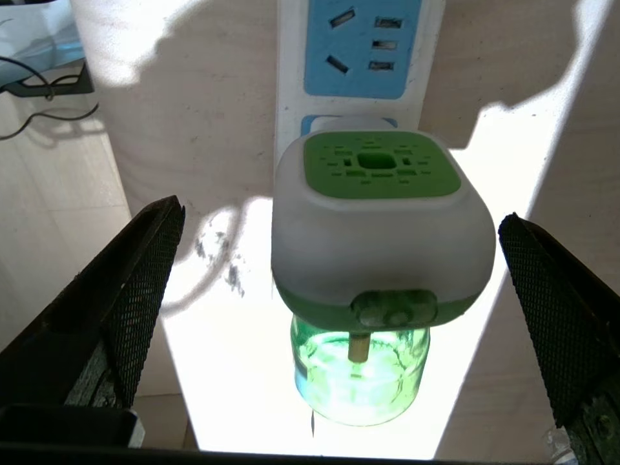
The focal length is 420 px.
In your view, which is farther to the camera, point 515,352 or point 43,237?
point 43,237

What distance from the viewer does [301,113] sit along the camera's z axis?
0.495 feet

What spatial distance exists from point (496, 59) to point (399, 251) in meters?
0.11

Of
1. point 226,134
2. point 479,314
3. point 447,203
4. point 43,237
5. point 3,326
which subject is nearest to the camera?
point 447,203

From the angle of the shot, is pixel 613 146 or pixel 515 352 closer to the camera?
pixel 613 146

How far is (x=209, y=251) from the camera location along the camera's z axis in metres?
0.22

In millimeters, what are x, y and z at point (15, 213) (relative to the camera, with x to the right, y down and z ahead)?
(-849, -55, 1181)

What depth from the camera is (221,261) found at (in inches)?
8.68

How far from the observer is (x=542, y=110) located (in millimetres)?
180

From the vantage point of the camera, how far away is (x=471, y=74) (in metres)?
0.17

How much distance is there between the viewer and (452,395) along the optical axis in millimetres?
305

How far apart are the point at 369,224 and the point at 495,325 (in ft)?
0.65

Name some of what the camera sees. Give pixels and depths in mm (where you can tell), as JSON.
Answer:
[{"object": "power strip", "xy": [358, 57]}, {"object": "thin translucent green bottle", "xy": [358, 382], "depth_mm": 127}]

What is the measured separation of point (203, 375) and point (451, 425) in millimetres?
199

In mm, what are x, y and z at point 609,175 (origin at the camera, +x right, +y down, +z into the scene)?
(146, -28, 201)

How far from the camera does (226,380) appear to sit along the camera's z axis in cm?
28.4

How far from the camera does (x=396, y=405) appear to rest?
13.5 cm

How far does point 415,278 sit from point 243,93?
0.357 feet
